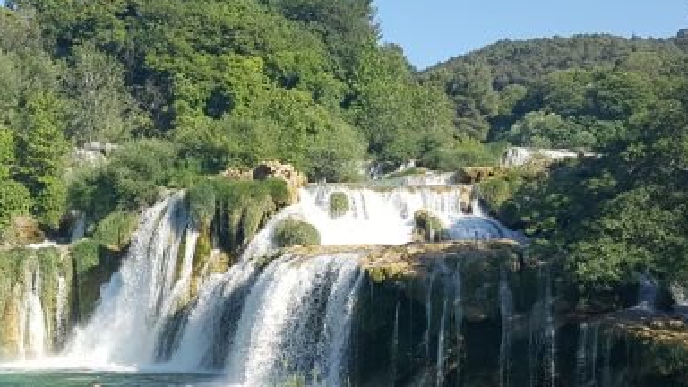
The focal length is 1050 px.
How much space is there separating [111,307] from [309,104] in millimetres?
32727

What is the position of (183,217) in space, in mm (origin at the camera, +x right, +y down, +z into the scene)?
(-5808, 845, 38100)

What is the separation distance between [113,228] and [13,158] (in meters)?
12.8

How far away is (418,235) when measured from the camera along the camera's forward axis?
37.4 m

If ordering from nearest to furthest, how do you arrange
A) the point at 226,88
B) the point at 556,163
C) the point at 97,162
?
the point at 556,163 < the point at 97,162 < the point at 226,88

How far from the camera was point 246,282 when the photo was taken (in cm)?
3195

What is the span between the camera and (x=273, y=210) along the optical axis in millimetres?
38027

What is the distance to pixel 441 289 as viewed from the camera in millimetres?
27487

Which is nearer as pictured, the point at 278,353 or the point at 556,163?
the point at 278,353

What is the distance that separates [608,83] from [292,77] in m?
20.6

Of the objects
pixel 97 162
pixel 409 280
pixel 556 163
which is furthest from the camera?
pixel 97 162

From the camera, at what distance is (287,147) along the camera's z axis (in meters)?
52.0

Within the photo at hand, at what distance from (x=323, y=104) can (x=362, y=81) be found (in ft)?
21.7

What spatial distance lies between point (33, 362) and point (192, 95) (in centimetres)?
3314

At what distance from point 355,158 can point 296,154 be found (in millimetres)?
3896

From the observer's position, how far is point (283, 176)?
132 ft

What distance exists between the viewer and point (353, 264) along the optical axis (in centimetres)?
2870

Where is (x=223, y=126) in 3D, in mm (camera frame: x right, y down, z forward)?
(-5771, -3208, 50445)

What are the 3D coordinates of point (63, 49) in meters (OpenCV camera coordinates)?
(-20.57, -10.75, 76.58)

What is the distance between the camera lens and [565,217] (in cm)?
2977

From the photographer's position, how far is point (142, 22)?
251 ft

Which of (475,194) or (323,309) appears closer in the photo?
(323,309)

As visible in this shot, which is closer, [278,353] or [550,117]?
[278,353]
